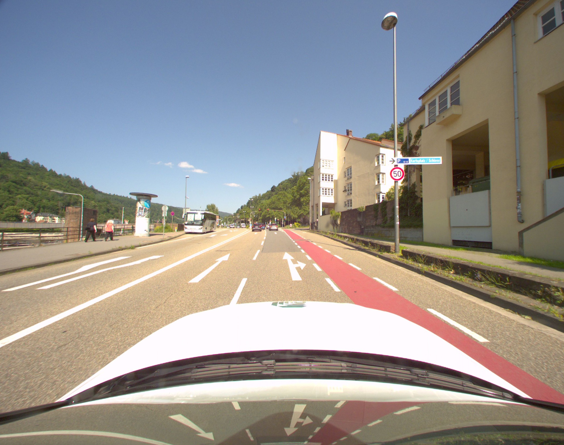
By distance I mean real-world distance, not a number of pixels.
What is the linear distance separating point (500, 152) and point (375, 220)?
12.0 metres

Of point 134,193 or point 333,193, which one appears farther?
point 333,193

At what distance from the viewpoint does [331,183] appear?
40.5m

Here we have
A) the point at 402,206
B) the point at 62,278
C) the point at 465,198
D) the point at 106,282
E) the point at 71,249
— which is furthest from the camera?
the point at 402,206

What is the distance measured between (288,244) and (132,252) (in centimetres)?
923

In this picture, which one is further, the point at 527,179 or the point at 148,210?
the point at 148,210

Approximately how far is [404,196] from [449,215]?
4.87 metres

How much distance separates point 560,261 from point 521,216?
93.2 inches

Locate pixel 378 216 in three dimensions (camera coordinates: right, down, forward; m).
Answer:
(8.83, -0.43, 20.03)

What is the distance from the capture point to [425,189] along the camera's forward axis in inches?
514

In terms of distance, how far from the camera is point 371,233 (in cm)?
1991

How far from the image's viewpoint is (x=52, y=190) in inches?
627

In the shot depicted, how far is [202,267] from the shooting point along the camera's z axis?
7.36 m

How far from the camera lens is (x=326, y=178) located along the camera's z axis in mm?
43734

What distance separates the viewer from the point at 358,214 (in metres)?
23.5

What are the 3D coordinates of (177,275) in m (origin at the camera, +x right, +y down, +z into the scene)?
(-3.22, 1.58, 6.27)

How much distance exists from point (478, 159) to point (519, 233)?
8.70 metres

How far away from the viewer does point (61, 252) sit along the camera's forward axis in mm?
10362

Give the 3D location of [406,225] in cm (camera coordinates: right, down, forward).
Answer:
(835, 28, 1463)

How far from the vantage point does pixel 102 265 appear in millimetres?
8128

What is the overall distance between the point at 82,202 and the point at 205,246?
1134 cm

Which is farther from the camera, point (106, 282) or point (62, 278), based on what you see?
point (62, 278)

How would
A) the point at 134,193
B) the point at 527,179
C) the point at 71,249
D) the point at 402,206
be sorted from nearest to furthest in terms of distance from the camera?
the point at 527,179
the point at 71,249
the point at 402,206
the point at 134,193
